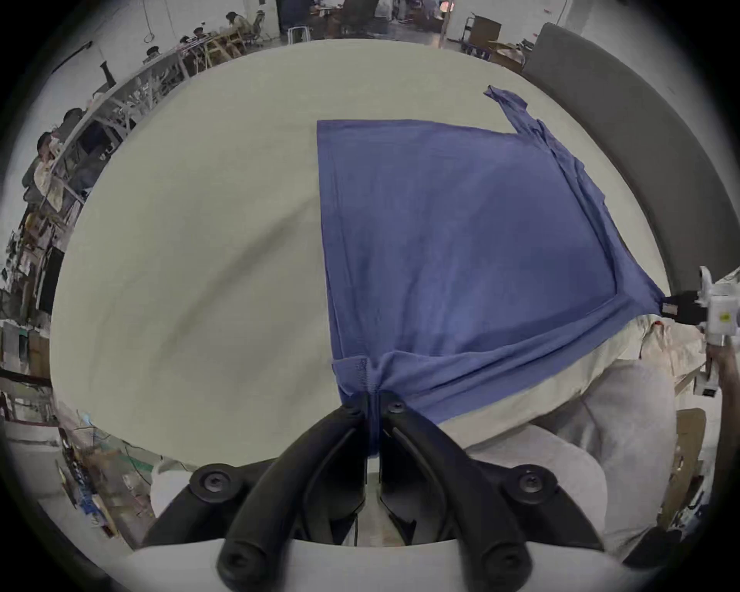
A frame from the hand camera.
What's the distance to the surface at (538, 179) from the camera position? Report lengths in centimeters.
The surface at (538, 179) sits about 23.8 cm away.
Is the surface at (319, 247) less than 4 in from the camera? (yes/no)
No.
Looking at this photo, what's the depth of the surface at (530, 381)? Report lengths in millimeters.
Roughly 173 mm.
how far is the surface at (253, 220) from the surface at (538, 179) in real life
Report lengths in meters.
About 0.394 m, straight-line.
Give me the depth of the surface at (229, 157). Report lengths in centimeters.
Somewhere near 23.0 cm.
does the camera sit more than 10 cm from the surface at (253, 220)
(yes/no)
Yes.
